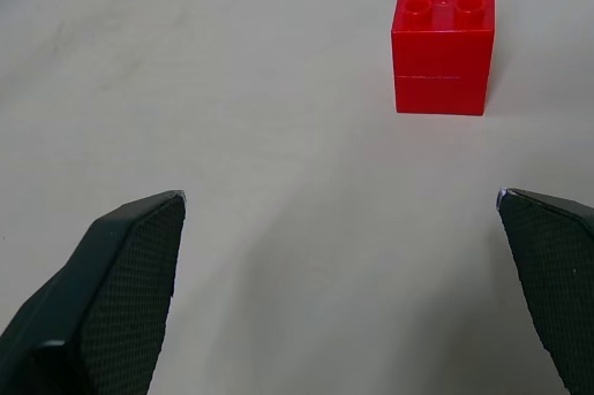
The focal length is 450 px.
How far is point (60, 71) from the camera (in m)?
0.21
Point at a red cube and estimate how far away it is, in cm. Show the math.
Location: (444, 14)
Edges: (392, 40), (493, 40)
Size in the image = 493 − 392 = 101 px
Real size ≈ 2.8 cm
Depth = focal length × real size / size in the image = 450 × 2.8 / 101 = 12.5 cm
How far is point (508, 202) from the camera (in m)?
0.10
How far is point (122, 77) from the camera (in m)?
0.20
